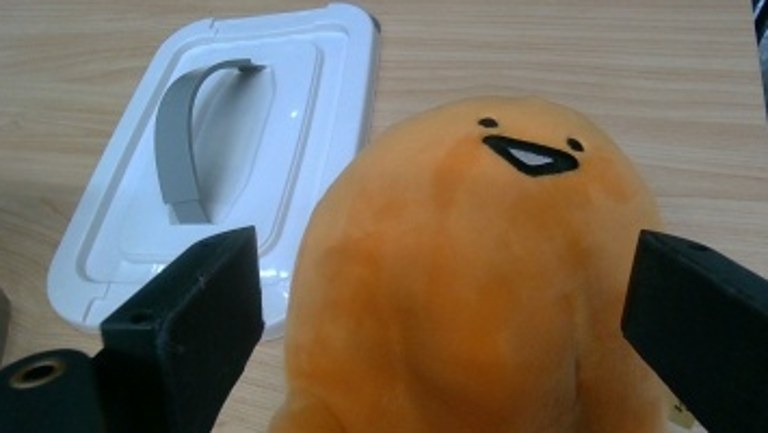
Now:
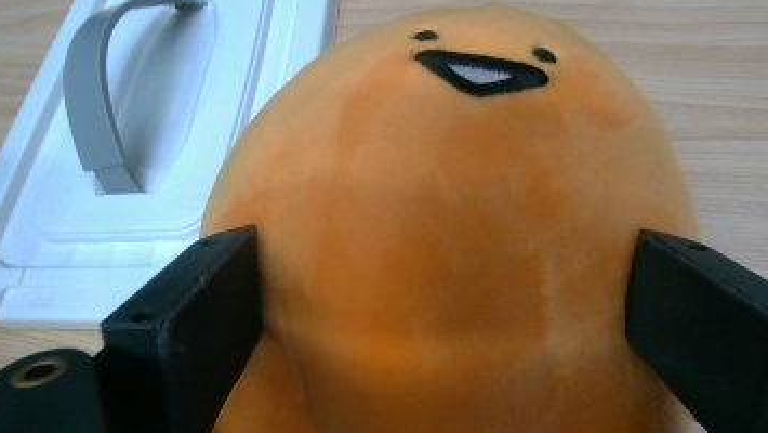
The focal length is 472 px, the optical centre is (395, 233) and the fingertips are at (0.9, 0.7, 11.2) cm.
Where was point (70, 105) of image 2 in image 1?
[158, 149]
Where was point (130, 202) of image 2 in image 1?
[200, 231]
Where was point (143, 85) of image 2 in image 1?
[210, 133]
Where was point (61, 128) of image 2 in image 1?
[142, 167]
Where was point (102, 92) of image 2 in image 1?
[188, 139]
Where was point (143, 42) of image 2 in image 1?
[211, 97]
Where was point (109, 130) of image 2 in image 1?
[190, 171]
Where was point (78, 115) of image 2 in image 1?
[165, 158]
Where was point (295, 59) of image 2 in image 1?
[341, 118]
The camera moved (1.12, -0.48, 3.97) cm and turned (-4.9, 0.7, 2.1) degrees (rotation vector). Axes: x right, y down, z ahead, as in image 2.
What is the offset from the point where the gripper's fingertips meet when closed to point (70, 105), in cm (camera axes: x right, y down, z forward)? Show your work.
In image 1: (158, 149)
Lens distortion: small
Corrected for the turn = (158, 149) rotated by (4.9, -0.7, -2.1) degrees = (143, 115)
Disparity in x = 143 - 70 = 73 px
Pixels from centre = 143 - 395 = -252 px
Depth = (focal length · move right - pixels from centre · move ahead) / disparity = (472 · 1.12 - (-252) · 3.97) / 73 = (528.64 - (-1000.44)) / 73 = 1529.08 / 73 = 20.9 cm
Right of the camera ≈ -14.5 cm
Down from the camera ≈ -5.8 cm
Offset = (right, down, depth) - fingertips = (-14.5, -5.8, 20.9) - (0.9, 0.7, 11.2) = (-15.4, -6.5, 9.7) cm
Would closing now pinch that exact spot? no
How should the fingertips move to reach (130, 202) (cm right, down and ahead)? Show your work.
In image 1: (200, 231)
Lens distortion: small
Corrected for the turn = (200, 231) rotated by (4.9, -0.7, -2.1) degrees = (192, 198)
Disparity in x = 192 - 130 = 62 px
Pixels from centre = 192 - 395 = -203 px
Depth = (focal length · move right - pixels from centre · move ahead) / disparity = (472 · 1.12 - (-203) · 3.97) / 62 = (528.64 - (-805.91)) / 62 = 1334.55 / 62 = 21.5 cm
Right of the camera = (x - centre x) · depth / focal length = (130 - 395) · 21.5 / 472 = -12.1 cm
Down from the camera = (y - centre y) · depth / focal length = (202 - 233) · 21.5 / 472 = -1.4 cm
Offset = (right, down, depth) - fingertips = (-12.1, -1.4, 21.5) - (0.9, 0.7, 11.2) = (-13.0, -2.1, 10.3) cm
Would closing now pinch that exact spot? no
